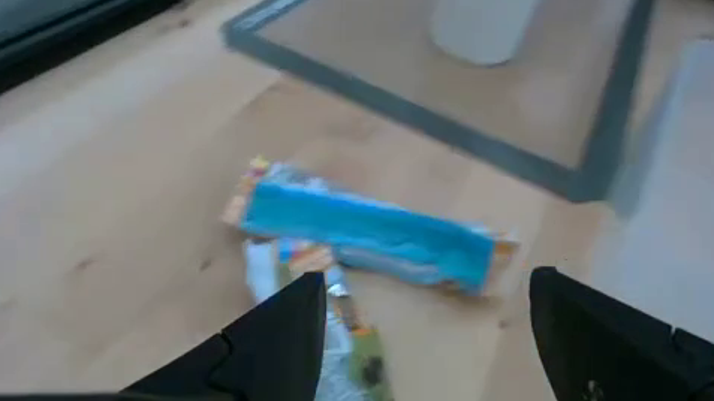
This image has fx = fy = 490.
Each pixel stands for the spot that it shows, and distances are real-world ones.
Report the point-to-point distance between the spot at (436, 144) and the spot at (193, 103).
The distance is about 0.151 meters.

Distance of the spot at (259, 95) from the lens?
Approximately 0.313 meters.

From where this photo was taken, how far away is the spot at (436, 144)?
0.303 meters or so.

Find the depth of the spot at (193, 103).
The camera is 0.299 meters from the spot at (193, 103).

Which is more close to camera, the spot at (114, 42) or the spot at (328, 162)?
The spot at (328, 162) is closest.

Please tell me the depth of the spot at (280, 118) as seen from the camera.
Estimated at 0.300 meters.

Estimate the distance from the camera to the spot at (473, 391).
Roughly 0.199 meters.

